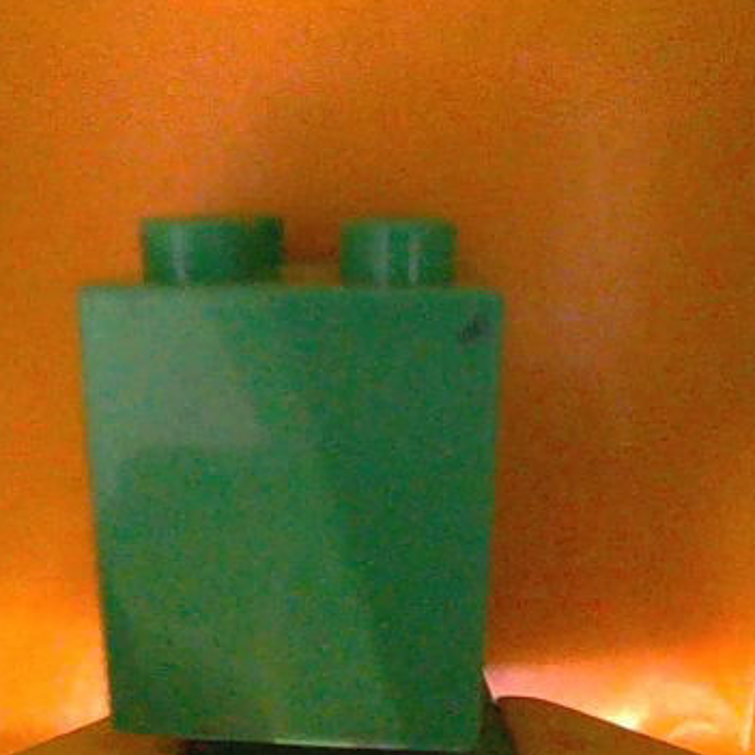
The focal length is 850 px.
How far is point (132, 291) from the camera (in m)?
0.061
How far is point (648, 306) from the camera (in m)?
0.090
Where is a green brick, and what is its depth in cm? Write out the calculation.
Position in the image: (289, 435)
Opposite edges: (94, 512), (490, 518)
Apparent size = sqrt((490 - 94)^2 + (518 - 512)^2) = 396 px
Physical size: about 3.1 cm
Depth = focal length * physical size / apparent size = 850 * 3.1 / 396 = 6.7 cm
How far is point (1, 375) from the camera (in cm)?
9.7
